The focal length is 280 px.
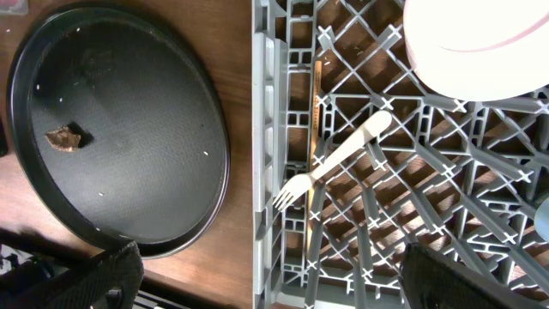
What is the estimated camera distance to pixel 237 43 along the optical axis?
0.337 metres

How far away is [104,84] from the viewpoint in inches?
15.41

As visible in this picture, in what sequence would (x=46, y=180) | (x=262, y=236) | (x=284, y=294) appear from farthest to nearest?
(x=46, y=180) → (x=284, y=294) → (x=262, y=236)

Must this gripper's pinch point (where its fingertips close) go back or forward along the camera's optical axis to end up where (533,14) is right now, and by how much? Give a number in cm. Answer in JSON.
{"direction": "forward", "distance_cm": 5.9}

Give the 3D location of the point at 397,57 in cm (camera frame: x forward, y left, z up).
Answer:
(28.3, -12.8, 9.8)

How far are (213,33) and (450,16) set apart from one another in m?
0.256

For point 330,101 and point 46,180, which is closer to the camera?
point 330,101

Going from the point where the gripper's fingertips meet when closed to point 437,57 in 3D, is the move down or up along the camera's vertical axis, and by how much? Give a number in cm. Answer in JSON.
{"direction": "up", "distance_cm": 10.1}

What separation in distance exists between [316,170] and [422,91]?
13.6cm

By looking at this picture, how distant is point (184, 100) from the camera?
1.204ft

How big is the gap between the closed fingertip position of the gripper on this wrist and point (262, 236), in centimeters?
18.8

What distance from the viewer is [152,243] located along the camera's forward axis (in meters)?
0.441

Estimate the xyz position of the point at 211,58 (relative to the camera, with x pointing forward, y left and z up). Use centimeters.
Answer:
(34.9, 7.6, 11.9)

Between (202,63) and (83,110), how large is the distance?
0.206 metres

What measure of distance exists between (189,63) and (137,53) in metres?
0.080

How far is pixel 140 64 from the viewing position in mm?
371

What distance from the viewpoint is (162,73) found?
366 millimetres

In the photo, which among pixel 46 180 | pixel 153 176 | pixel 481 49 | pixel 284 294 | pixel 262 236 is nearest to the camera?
pixel 481 49

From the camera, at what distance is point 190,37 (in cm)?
35.0

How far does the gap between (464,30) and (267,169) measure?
0.187m

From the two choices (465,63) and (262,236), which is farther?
(262,236)

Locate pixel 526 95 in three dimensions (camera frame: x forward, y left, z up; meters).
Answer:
(0.266, -0.245, 0.056)

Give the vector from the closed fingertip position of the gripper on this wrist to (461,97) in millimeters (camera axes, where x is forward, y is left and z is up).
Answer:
(114, -143, 77)

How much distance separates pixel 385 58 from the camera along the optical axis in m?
0.293

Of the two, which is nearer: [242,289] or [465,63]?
[465,63]

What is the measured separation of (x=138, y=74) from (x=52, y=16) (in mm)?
130

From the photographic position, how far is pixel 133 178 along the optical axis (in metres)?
0.418
